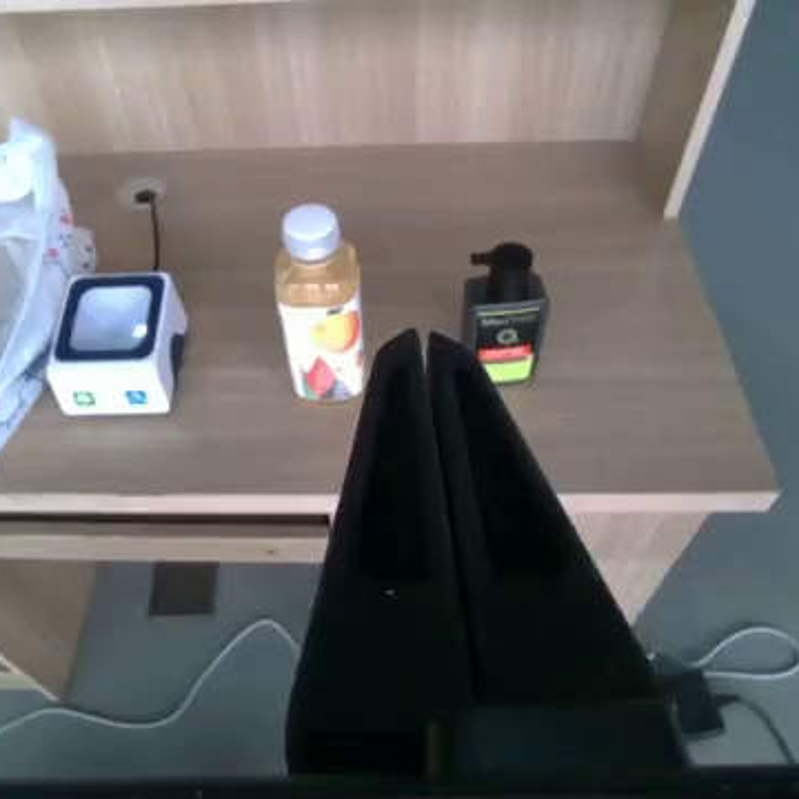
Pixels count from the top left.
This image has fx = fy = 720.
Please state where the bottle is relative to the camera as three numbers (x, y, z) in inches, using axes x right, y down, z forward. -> [-1.1, -3.5, 19.6]
